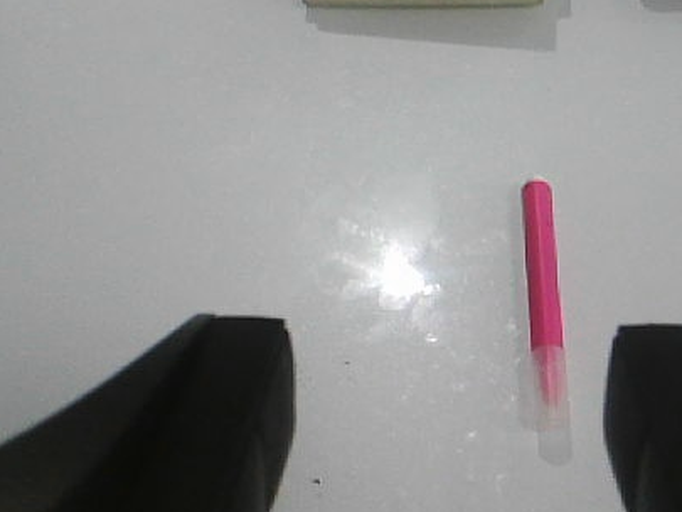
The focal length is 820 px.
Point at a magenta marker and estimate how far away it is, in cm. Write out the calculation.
Position in the image: (541, 250)
Edge pixels: (536, 180), (553, 429)
Size in pixels = sqrt((553 - 536)^2 + (429 - 180)^2) = 250 px
Real size ≈ 12.5 cm
Depth = focal length * real size / size in pixels = 820 * 12.5 / 250 = 41.0 cm
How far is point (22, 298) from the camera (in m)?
0.414
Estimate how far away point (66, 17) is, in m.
0.531
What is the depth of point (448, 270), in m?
0.419
